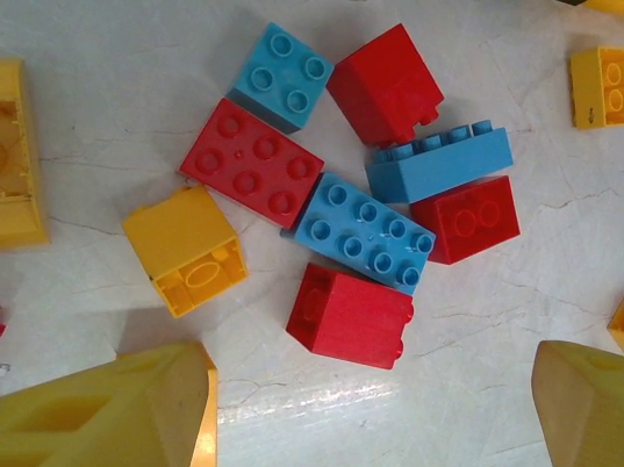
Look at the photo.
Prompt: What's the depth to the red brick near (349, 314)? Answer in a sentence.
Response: Looking through the camera, the red brick near (349, 314) is about 0.180m away.

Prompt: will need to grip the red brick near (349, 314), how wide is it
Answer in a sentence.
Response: For the red brick near (349, 314), the width is 0.032m.

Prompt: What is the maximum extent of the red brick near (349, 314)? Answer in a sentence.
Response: Based on the photo, the length of the red brick near (349, 314) is estimated at 0.048m.

